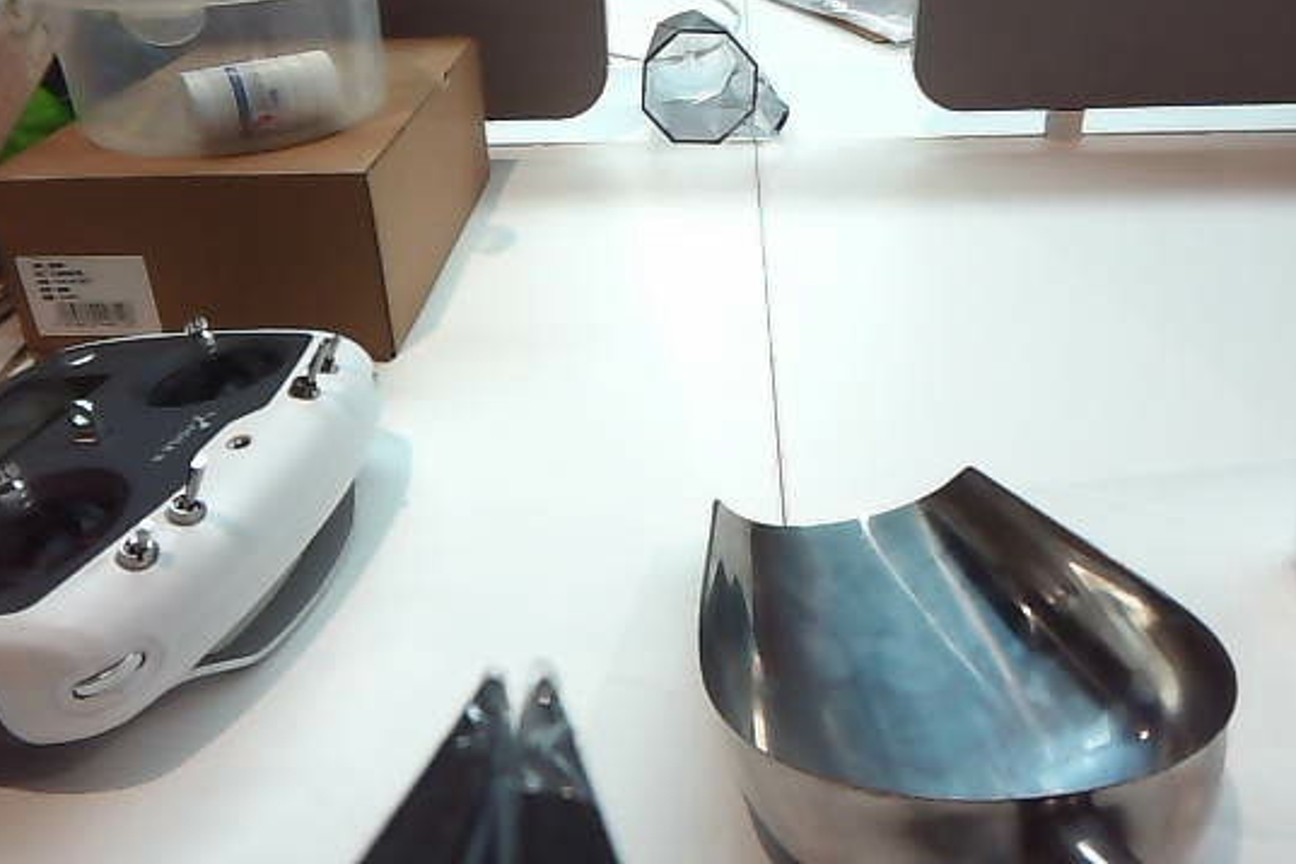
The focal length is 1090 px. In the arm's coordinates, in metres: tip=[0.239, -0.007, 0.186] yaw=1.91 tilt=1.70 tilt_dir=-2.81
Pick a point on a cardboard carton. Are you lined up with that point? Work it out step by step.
Cardboard carton: at (230, 201)
Going straight down, the gripper lands: below the picture
Gap right in the picture: about -0.163 m
Gap up in the picture: about 0.369 m
Picture right, in the arm's axes = (cos(yaw), sin(yaw)) = (cos(1.91), sin(1.91)) = (-0.333, 0.943)
Picture up, in the arm's axes = (-sin(yaw), cos(yaw)) = (-0.943, -0.333)
Move = gap right * picture right + gap up * picture up = -0.163 * (-0.333, 0.943) + 0.369 * (-0.943, -0.333) = (-0.294, -0.277) m
New position = tip + move = (0.239, -0.007) + (-0.294, -0.277) = (-0.055, -0.284) m
Length of the move = sqrt((-0.294)^2 + (-0.277)^2) = 0.404 m
Lined up (within 0.02 m)? 0.404 >= 0.02, so no
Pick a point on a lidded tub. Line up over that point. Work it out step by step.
Lidded tub: at (220, 18)
Going straight down, the gripper lands: below the picture
Gap right in the picture: about -0.163 m
Gap up in the picture: about 0.391 m
Picture right, in the arm's axes = (cos(yaw), sin(yaw)) = (cos(1.91), sin(1.91)) = (-0.333, 0.943)
Picture up, in the arm's axes = (-sin(yaw), cos(yaw)) = (-0.943, -0.333)
Move = gap right * picture right + gap up * picture up = -0.163 * (-0.333, 0.943) + 0.391 * (-0.943, -0.333) = (-0.314, -0.284) m
New position = tip + move = (0.239, -0.007) + (-0.314, -0.284) = (-0.075, -0.291) m
Length of the move = sqrt((-0.314)^2 + (-0.284)^2) = 0.423 m
Lined up before moving (within 0.02 m)? 0.423 >= 0.02, so no
